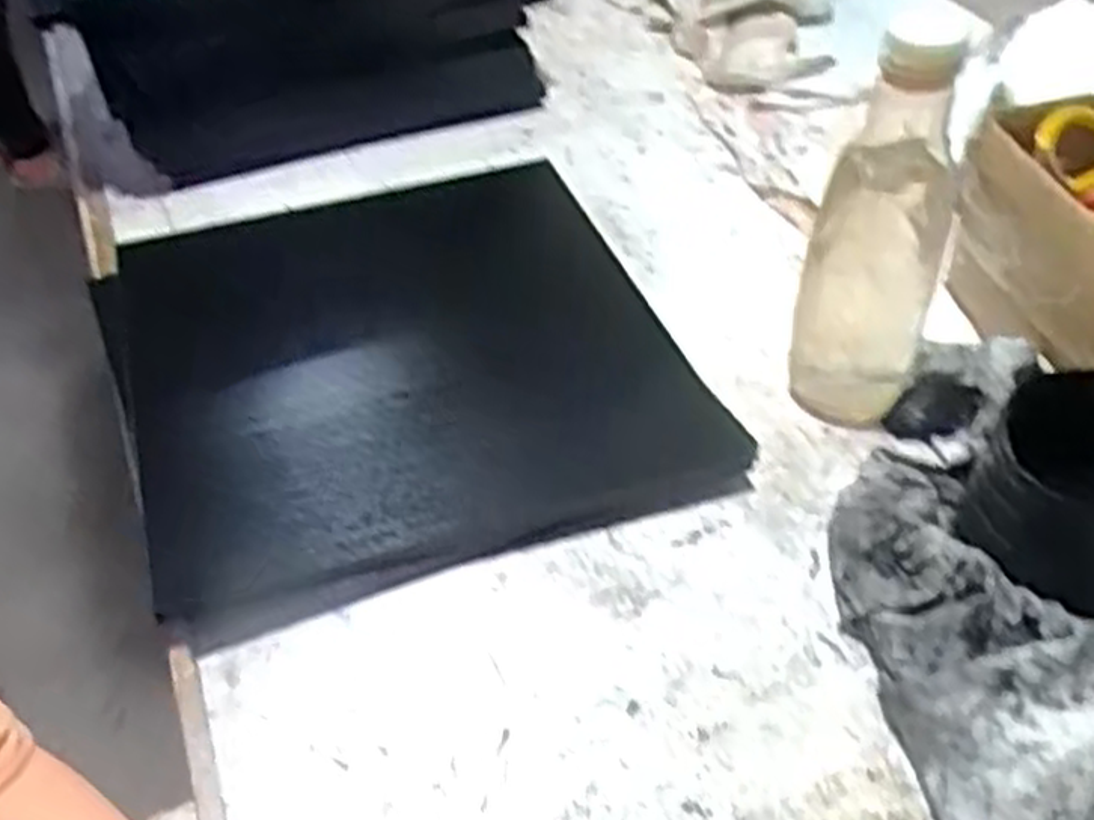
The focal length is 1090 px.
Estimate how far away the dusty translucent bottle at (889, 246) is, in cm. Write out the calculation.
Opposite edges: (932, 14), (830, 425)
Real span ~ 23.8 cm
Apparent span = sqrt((932 - 830)**2 + (425 - 14)**2) = 423 px
Depth = focal length * real span / apparent span = 1090 * 23.8 / 423 = 61.3 cm
